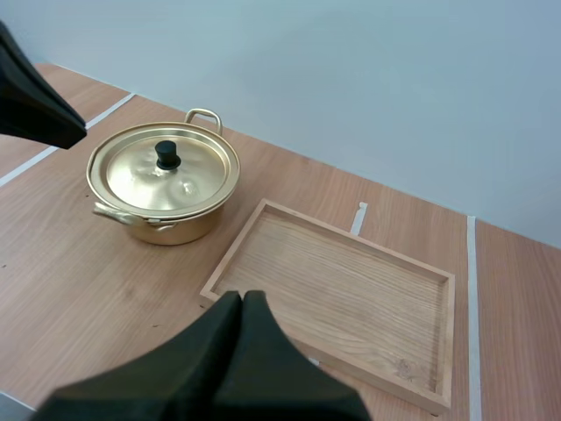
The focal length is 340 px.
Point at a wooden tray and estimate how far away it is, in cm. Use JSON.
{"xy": [366, 309], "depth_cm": 38.0}
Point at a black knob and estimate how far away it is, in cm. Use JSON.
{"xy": [166, 148], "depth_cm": 37.3}
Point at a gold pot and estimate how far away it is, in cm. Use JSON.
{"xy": [162, 179], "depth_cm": 37.6}
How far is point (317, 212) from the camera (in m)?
0.48
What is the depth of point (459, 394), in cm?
33.9
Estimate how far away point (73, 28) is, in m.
0.57
